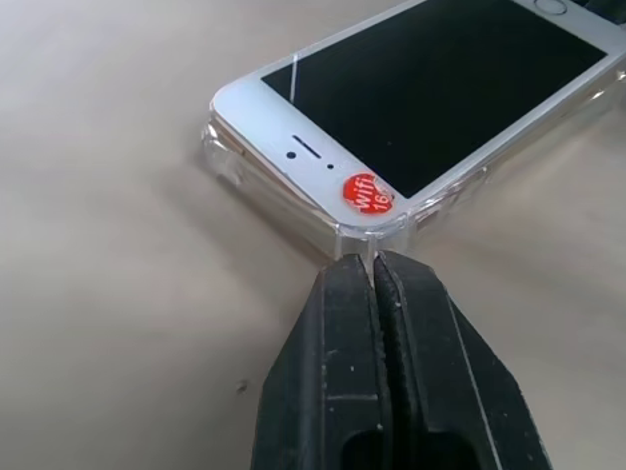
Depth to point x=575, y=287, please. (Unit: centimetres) About 11.8 cm.
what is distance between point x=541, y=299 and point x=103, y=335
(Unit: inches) About 3.7 in.
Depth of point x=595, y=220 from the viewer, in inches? About 5.3 in.
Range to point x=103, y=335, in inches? About 4.1 in.
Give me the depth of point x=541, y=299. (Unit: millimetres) About 116 mm.
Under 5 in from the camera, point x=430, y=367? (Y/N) Y.
